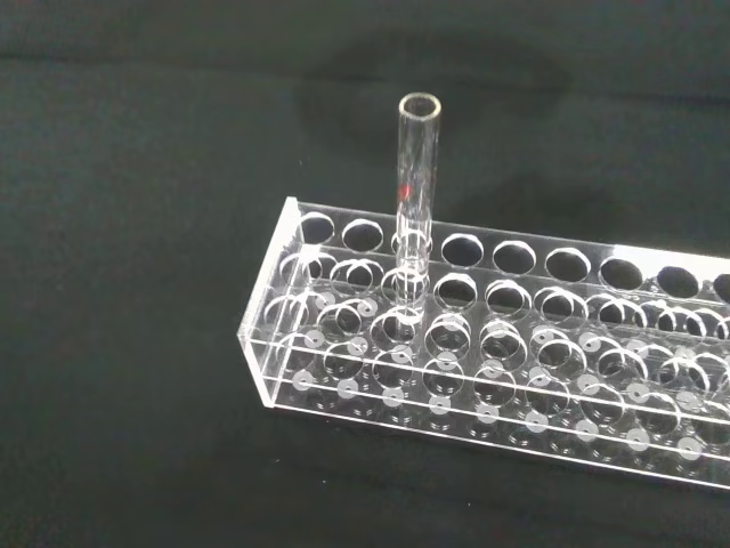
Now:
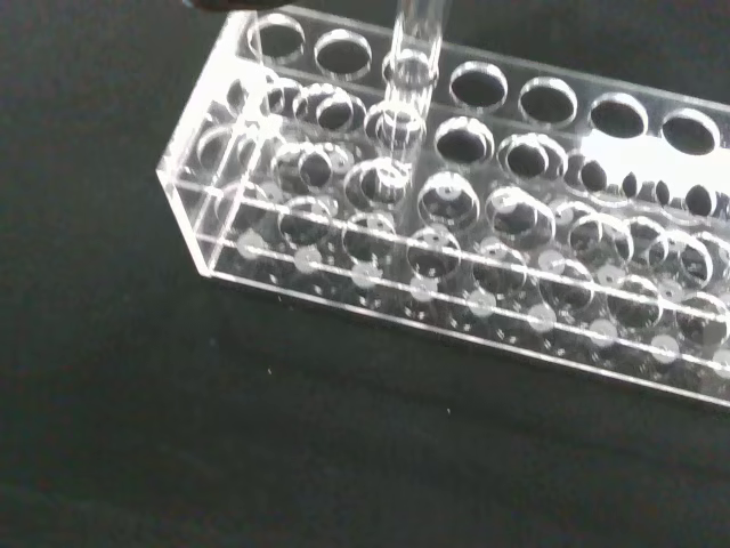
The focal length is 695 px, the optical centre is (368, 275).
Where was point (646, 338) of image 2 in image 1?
[622, 433]
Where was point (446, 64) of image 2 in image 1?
[437, 236]
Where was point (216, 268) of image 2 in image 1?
[277, 400]
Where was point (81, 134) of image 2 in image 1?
[168, 305]
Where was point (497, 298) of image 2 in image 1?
[498, 409]
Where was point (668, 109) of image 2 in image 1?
[605, 255]
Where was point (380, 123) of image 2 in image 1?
[394, 280]
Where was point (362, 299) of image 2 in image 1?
[393, 417]
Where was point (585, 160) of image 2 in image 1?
[547, 297]
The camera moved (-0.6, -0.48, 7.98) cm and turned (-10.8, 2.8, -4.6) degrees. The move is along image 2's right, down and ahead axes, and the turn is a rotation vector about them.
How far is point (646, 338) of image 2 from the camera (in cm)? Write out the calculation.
In image 1: (622, 433)
Lens distortion: small
Without the rotation = (622, 433) rotated by (10.8, -2.8, 4.6) degrees = (570, 316)
Shift in x = 570 - 646 = -76 px
Pixels from centre = 570 - 368 = 202 px
Depth = (focal length * move right - pixels from centre * move ahead) / shift = (695 * (-0.6) - 202 * 7.98) / (-76) = (-417 - 1611.96) / (-76) = -2028.96 / (-76) = 26.7 cm
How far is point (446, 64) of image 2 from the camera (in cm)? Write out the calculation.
In image 1: (437, 236)
Lens distortion: small
Without the rotation = (437, 236) rotated by (10.8, -2.8, 4.6) degrees = (413, 107)
Shift in y = 107 - 64 = 43 px
Pixels from centre = 107 - 275 = -168 px
Depth = (focal length * move down - pixels from centre * move ahead) / shift = (695 * (-0.48) - (-168) * 7.98) / 43 = (-333.6 - (-1340.64)) / 43 = 1007.04 / 43 = 23.4 cm
